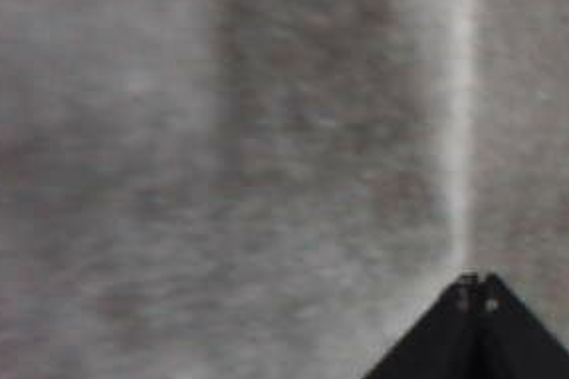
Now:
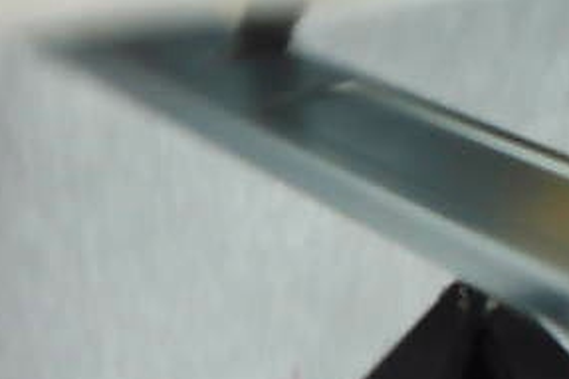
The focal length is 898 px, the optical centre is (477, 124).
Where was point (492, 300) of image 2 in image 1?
on the gripper
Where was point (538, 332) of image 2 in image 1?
on the gripper
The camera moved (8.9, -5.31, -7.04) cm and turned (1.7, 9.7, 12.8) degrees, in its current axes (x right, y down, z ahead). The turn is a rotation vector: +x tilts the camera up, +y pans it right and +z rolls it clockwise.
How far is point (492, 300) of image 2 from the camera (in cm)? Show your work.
In image 1: it moves with the camera, so can't triangulate
Depth ≈ 12.0 cm
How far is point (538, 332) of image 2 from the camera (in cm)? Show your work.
In image 1: it moves with the camera, so can't triangulate
Depth ≈ 11.0 cm
